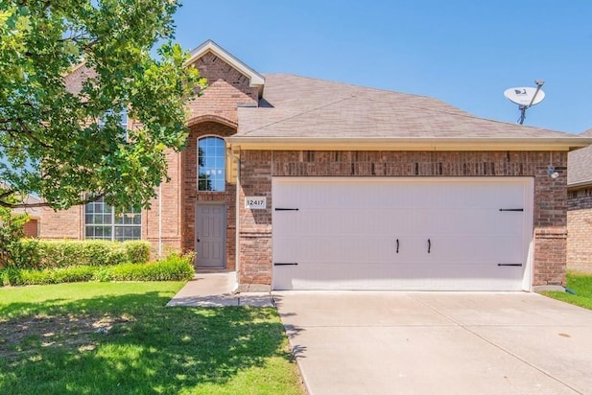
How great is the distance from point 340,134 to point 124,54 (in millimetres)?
4300

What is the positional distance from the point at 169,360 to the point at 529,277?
746 cm

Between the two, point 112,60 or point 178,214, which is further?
point 178,214

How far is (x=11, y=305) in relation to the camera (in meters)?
7.06

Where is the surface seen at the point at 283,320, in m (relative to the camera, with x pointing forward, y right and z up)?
(5.86, -0.19, -1.89)

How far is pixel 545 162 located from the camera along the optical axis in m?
8.05

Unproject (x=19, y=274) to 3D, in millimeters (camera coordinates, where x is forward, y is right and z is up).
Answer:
(9760, -6988, -1953)

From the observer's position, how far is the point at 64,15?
4746 mm

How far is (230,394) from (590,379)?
11.7ft

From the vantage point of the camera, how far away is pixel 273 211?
8.07 m

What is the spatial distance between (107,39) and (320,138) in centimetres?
410

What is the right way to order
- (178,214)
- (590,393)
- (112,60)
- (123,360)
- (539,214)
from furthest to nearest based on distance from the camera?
(178,214)
(539,214)
(112,60)
(123,360)
(590,393)

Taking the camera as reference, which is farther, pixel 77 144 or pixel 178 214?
pixel 178 214

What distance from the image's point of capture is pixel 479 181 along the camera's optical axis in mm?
8162

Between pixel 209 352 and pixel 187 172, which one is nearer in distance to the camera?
pixel 209 352

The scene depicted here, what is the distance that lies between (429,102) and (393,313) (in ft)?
29.8

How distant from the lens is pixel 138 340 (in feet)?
15.8

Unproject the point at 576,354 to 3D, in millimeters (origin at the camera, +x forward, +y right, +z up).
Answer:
(4513, 3321, -1859)

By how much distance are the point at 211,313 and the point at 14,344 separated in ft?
8.49

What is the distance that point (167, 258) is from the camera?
11.4m

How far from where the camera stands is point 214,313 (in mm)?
6285

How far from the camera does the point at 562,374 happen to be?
3924 mm

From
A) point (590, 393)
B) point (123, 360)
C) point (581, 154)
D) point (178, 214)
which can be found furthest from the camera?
point (581, 154)
